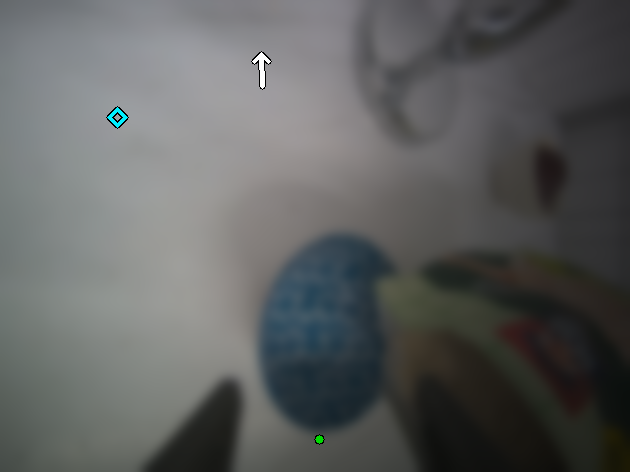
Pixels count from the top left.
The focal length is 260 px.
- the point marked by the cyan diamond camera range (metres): 0.156
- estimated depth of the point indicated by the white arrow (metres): 0.207
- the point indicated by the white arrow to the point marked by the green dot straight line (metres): 0.304
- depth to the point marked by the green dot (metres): 0.230
